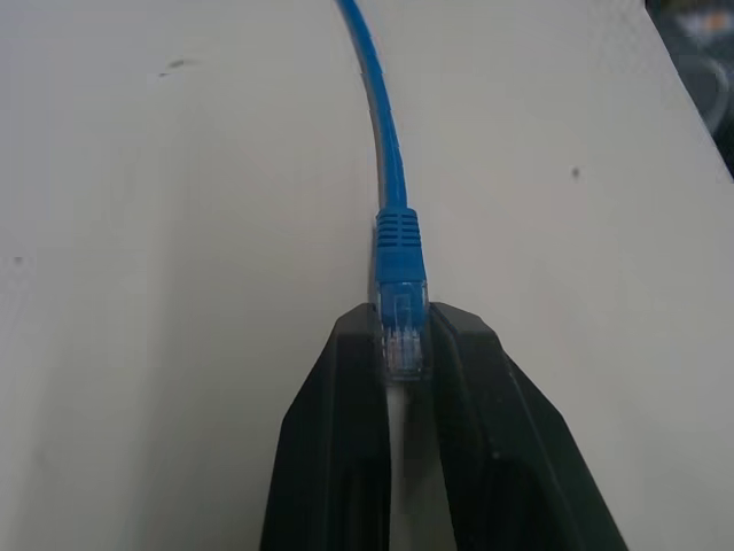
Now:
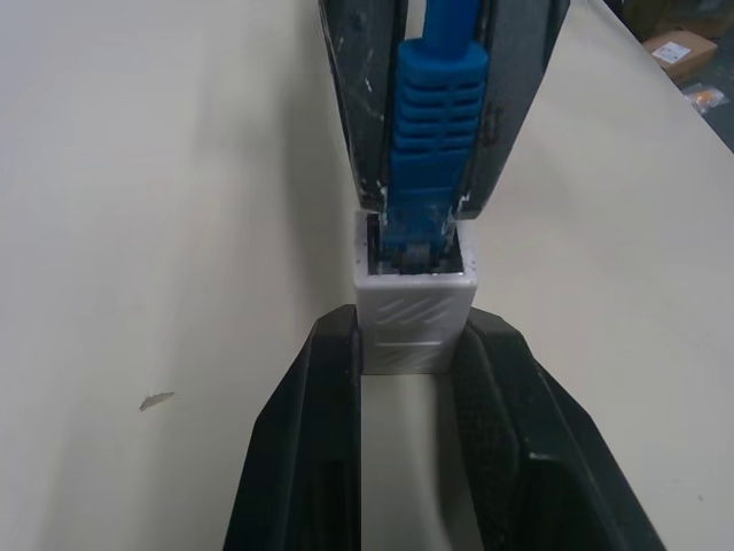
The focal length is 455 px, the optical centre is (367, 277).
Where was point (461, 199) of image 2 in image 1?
moved
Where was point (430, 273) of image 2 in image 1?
moved
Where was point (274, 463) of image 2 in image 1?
on the gripper
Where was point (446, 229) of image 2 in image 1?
moved
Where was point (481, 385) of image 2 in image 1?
on the gripper
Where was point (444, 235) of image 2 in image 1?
moved
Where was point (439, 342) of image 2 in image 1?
moved
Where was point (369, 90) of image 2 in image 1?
moved
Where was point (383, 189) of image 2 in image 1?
moved
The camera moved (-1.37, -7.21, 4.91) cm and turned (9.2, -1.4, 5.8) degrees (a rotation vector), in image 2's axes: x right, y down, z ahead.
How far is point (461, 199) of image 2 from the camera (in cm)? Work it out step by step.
In image 1: it moved, so can't triangulate
Depth ≈ 6.9 cm
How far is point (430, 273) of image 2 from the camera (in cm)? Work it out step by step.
In image 1: it moved, so can't triangulate
Depth ≈ 7.5 cm
